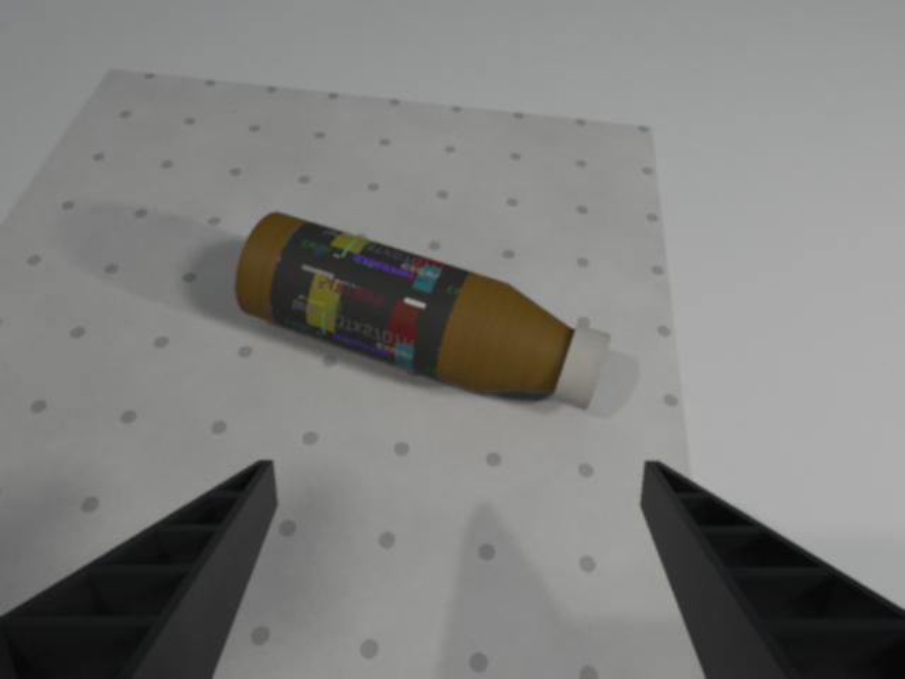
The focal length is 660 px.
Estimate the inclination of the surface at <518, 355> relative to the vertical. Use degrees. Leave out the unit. 42
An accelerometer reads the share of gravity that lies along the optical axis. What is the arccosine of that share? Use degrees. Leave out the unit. 35
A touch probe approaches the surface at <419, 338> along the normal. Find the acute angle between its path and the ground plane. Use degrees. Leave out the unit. 32
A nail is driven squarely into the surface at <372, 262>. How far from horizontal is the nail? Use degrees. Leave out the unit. 88
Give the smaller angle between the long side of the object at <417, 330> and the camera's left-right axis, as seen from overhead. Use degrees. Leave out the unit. 20
